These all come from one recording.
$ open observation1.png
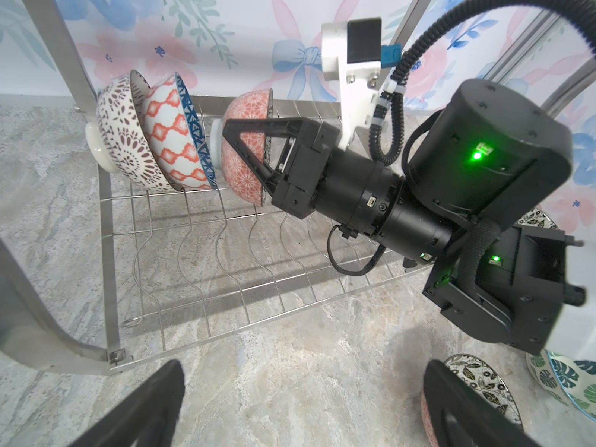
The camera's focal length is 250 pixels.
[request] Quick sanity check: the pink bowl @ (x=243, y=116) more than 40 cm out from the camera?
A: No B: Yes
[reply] A
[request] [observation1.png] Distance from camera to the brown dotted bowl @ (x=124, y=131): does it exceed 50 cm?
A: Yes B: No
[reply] B
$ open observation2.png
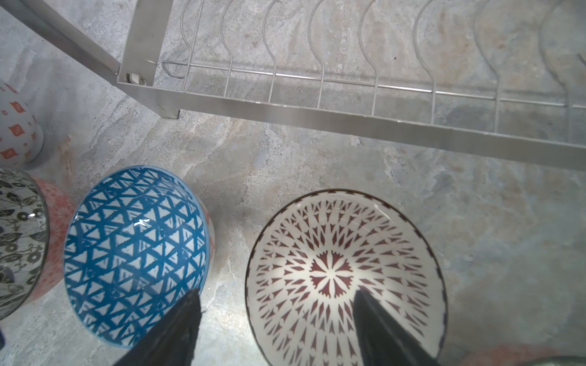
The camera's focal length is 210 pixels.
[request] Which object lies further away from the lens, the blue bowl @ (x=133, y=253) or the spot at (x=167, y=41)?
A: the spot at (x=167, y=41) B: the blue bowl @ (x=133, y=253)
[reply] A
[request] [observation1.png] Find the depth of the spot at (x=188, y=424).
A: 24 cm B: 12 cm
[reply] A
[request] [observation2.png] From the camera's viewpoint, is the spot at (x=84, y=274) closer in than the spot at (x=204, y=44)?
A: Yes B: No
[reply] A
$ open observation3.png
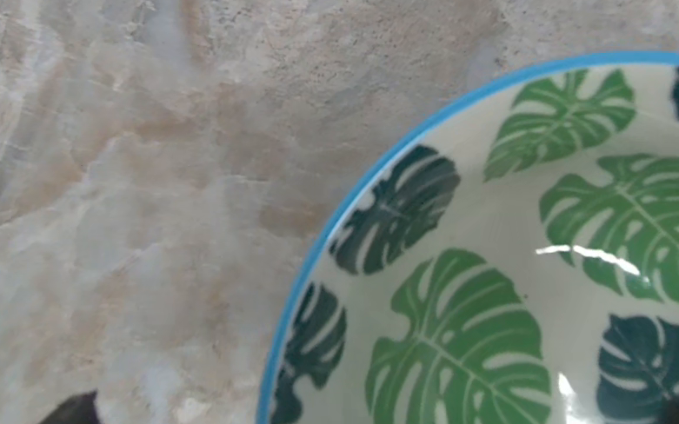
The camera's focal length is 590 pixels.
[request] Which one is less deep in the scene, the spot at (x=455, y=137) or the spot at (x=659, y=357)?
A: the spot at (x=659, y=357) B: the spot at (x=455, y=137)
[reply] B
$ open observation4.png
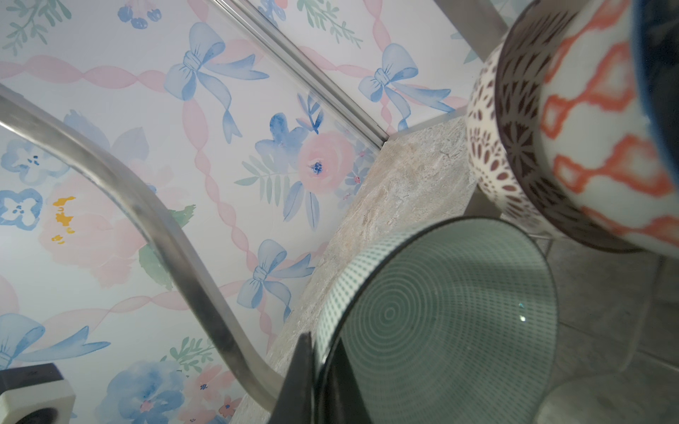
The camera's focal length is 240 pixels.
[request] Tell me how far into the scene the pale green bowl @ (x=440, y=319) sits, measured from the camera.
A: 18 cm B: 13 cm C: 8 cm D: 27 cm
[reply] B
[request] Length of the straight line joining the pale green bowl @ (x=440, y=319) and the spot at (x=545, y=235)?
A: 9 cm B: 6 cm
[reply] B
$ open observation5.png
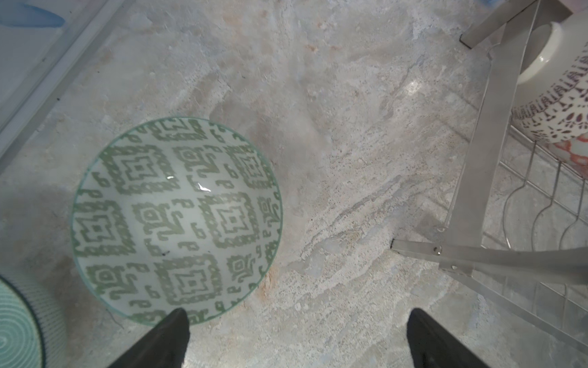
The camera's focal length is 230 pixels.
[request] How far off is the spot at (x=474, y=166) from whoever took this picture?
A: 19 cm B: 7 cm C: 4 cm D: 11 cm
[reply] A
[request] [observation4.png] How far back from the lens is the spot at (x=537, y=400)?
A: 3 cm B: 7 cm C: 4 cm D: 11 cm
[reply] D
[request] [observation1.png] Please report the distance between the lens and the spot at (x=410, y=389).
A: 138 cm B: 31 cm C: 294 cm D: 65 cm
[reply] B
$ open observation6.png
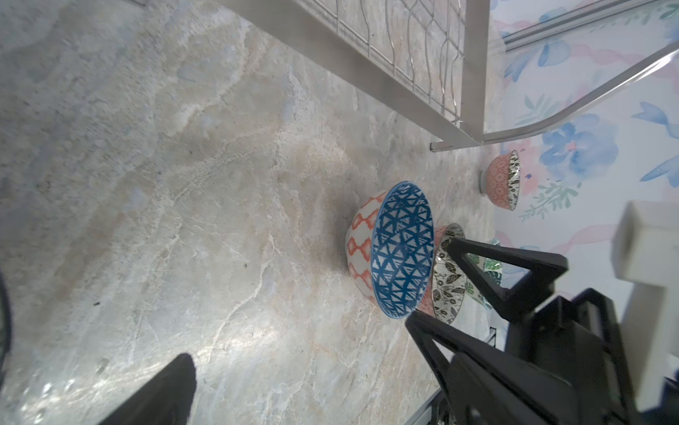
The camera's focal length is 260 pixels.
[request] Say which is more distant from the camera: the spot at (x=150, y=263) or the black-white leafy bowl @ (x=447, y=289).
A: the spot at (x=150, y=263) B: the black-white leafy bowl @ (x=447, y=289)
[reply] B
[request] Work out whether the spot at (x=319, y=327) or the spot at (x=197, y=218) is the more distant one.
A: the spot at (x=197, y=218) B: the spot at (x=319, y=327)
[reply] B
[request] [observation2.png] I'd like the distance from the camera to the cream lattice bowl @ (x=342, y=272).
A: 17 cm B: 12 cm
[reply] A
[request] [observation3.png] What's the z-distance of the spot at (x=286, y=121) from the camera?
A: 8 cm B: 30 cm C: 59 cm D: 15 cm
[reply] D
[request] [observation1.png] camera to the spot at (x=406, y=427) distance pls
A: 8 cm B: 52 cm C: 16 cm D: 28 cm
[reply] D
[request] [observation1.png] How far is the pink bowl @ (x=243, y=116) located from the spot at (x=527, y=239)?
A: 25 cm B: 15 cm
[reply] A
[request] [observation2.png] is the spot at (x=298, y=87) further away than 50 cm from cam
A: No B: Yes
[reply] A
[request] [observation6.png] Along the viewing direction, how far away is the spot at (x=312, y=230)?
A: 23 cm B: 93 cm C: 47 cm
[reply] A
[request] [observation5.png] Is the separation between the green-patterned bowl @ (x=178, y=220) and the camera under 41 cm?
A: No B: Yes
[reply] B
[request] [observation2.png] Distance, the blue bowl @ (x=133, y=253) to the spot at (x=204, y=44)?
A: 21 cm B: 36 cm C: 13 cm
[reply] A
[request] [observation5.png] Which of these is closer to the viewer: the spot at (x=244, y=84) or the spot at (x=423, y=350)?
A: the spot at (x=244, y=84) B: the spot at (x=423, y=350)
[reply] B
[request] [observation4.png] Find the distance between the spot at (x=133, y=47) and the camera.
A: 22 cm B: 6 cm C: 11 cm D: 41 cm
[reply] D
